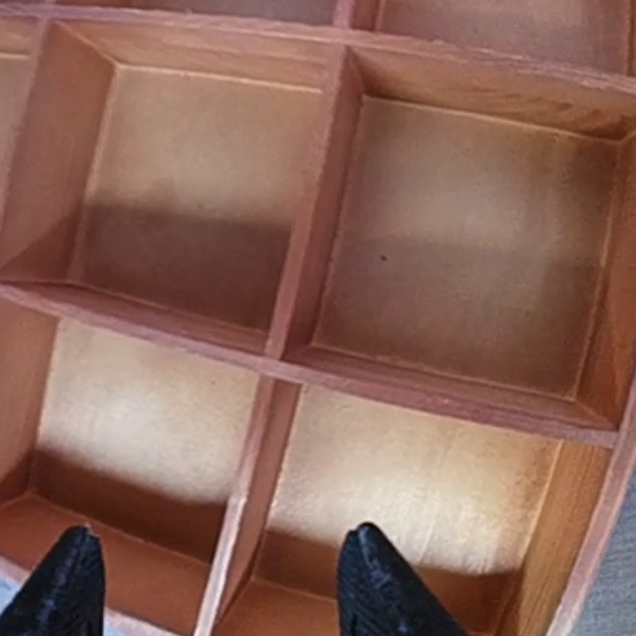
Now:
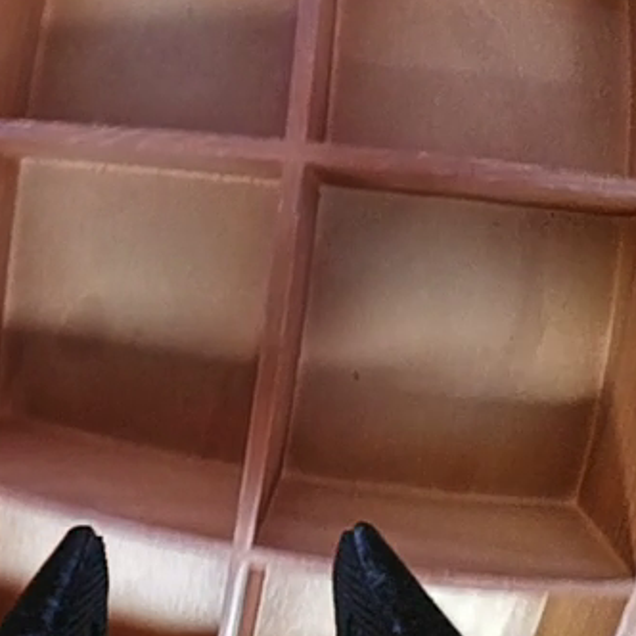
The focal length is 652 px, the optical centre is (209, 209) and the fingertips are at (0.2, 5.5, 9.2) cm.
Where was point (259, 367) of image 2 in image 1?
[294, 226]
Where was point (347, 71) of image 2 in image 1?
[391, 6]
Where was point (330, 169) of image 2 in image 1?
[367, 58]
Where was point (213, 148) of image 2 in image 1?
[276, 32]
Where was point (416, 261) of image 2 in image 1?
[440, 164]
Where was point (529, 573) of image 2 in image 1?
[522, 413]
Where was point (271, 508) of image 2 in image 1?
[299, 351]
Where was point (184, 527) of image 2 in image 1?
[223, 345]
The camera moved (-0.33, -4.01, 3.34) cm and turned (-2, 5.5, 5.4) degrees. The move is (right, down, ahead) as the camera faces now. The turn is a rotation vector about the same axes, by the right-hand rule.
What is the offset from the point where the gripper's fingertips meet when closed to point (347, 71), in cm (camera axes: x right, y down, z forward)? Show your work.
Match in image 1: (391, 6)
Lens distortion: too large to triangulate
Estimated depth ~ 16.7 cm
Right of the camera = (x - centre x) * depth / focal length = (347 - 209) * 16.7 / 652 = 3.5 cm
Down from the camera = (y - centre y) * depth / focal length = (71 - 209) * 16.7 / 652 = -3.5 cm
Offset = (right, down, depth) - fingertips = (3.5, -3.5, 16.7) - (0.2, 5.5, 9.2) = (3.3, -9.0, 7.5) cm
Is that point where the fingertips would close? no
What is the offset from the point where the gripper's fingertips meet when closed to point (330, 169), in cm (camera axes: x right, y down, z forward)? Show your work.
Match in image 1: (367, 58)
Lens distortion: small
Without the rotation = (367, 58) rotated by (2, -5.5, -5.4) degrees = (288, 25)
Shift in y = 25 - 169 = -144 px
Pixels from centre = 25 - 209 = -184 px
Depth = (focal length * move down - pixels from centre * move ahead) / shift = (652 * (-4.01) - (-184) * 3.34) / (-144) = (-2614.52 - (-614.56)) / (-144) = -1999.96 / (-144) = 13.9 cm
Right of the camera = (x - centre x) * depth / focal length = (330 - 209) * 13.9 / 652 = 2.6 cm
Down from the camera = (y - centre y) * depth / focal length = (169 - 209) * 13.9 / 652 = -0.9 cm
Offset = (right, down, depth) - fingertips = (2.6, -0.9, 13.9) - (0.2, 5.5, 9.2) = (2.4, -6.4, 4.7) cm
Is that point where the fingertips would close? no
